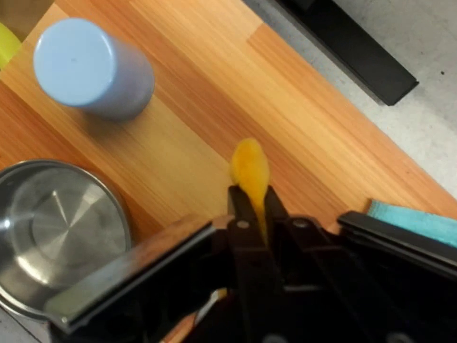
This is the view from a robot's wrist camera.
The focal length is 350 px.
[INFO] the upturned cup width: 3.7 cm
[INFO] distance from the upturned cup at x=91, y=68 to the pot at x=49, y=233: 11.8 cm
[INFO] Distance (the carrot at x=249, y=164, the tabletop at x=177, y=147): 6.8 cm
